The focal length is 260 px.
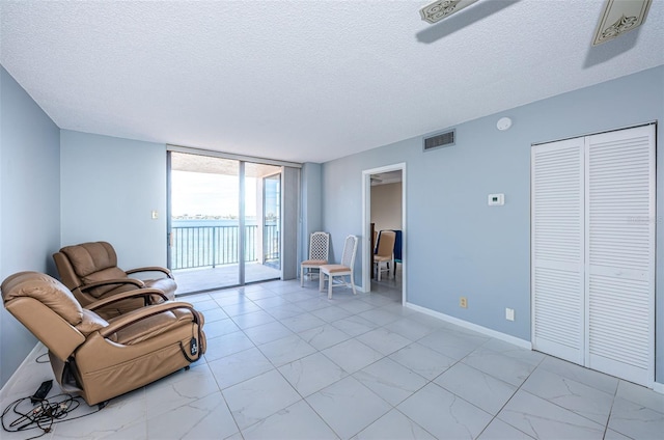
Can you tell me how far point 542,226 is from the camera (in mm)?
2508

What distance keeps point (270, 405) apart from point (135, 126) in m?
3.46

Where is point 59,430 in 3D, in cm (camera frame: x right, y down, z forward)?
(-167, 129, 157)

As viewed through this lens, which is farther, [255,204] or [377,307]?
[255,204]

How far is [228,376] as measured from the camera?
6.98 feet

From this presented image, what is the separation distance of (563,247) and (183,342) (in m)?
3.46

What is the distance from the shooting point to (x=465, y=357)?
241 centimetres

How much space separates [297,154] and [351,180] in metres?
1.09

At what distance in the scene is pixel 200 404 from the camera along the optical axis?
5.91 feet

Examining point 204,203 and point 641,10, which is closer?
point 641,10

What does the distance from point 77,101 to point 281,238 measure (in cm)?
348

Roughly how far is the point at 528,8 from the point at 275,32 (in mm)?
1423

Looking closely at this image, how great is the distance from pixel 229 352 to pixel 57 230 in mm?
2717

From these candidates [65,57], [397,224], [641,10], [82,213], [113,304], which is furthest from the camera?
[397,224]

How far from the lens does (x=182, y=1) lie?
133 centimetres

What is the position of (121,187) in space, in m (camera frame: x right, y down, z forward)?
(-3.00, -0.47, 3.66)

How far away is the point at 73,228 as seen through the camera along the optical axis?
334 cm

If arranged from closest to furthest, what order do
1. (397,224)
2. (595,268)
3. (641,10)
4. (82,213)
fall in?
(641,10) < (595,268) < (82,213) < (397,224)

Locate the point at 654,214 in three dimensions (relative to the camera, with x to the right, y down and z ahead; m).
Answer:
(2.44, -0.04, 1.95)

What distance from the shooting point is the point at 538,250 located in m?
2.53

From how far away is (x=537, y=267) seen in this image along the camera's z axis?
2543 millimetres

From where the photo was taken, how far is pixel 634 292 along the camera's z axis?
6.70 ft

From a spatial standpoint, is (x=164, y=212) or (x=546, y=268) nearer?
(x=546, y=268)
